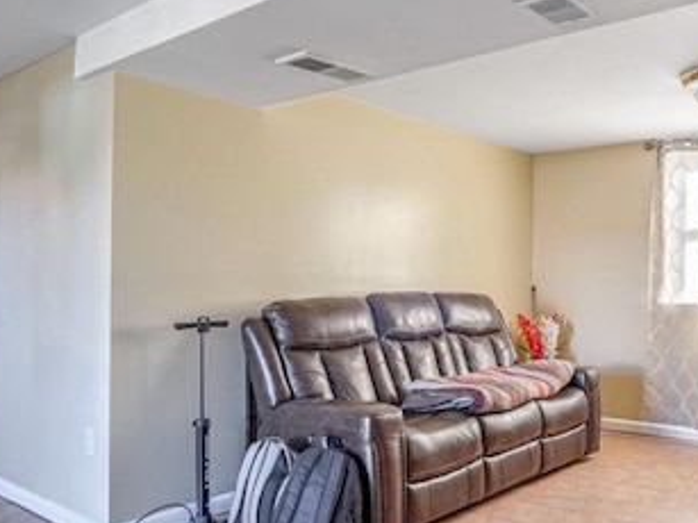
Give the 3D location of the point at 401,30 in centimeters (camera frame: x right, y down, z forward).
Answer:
(20, -84, 244)

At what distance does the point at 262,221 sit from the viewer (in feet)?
12.1

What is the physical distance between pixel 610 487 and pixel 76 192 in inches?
122

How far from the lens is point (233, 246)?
11.7 ft

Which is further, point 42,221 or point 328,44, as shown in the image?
point 42,221

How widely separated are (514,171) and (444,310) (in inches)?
67.1

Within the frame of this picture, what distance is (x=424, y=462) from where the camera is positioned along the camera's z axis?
117 inches

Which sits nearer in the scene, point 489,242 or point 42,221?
point 42,221

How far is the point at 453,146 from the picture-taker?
4.86 metres

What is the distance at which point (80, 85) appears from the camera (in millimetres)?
3404

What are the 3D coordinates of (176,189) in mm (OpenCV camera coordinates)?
(-778, -336, 3367)

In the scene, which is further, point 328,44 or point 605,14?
point 328,44

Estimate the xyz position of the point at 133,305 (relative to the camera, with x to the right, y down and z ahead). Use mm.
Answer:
(-927, 200, 3220)

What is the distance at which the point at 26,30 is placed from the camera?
10.7 feet

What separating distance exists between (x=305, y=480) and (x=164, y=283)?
1.17 metres

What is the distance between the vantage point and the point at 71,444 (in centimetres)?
339

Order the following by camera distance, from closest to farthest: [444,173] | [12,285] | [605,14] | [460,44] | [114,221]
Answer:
[605,14] < [460,44] < [114,221] < [12,285] < [444,173]

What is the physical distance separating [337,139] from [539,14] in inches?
79.6

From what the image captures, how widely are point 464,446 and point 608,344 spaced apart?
2.35 metres

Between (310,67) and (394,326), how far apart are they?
1623 mm

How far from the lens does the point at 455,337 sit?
4.28 meters

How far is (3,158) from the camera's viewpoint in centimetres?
405

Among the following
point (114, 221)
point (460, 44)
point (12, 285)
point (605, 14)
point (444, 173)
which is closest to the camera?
point (605, 14)
